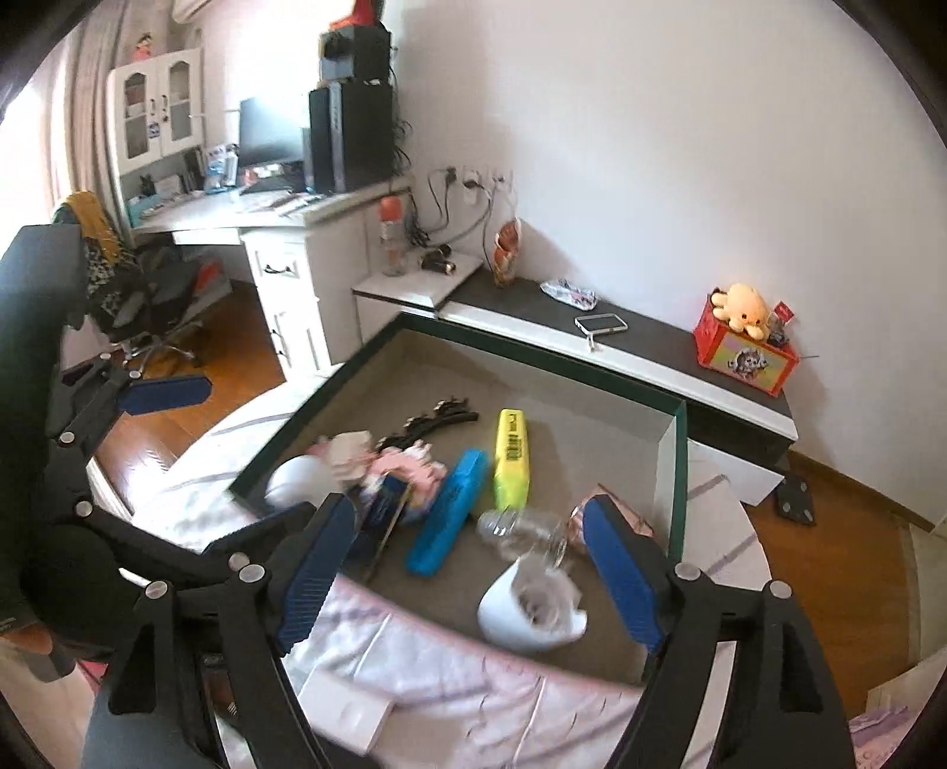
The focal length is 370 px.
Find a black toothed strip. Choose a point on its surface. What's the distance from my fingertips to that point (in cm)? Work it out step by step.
Where the fingertips would meet: pixel (468, 506), depth ≈ 12.9 cm
Black toothed strip: pixel (427, 423), depth ≈ 30.1 cm
Ahead = object depth − fingertip depth = 30.1 − 12.9 = 17.2 cm
Right of the fingertips ≈ -3.3 cm
Down from the fingertips ≈ -2.1 cm
Straight-line distance = √(ahead² + right² + down²) = √(17.2² + (-3.3)² + (-2.1)²) = 17.6 cm
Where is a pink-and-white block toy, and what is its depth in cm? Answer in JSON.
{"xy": [409, 465], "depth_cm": 24.9}
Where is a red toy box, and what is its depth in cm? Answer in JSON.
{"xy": [746, 354], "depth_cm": 83.7}
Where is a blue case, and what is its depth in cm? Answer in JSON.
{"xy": [449, 511], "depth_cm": 23.6}
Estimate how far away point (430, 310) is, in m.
1.019
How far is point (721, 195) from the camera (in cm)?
75.2
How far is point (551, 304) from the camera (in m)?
1.103
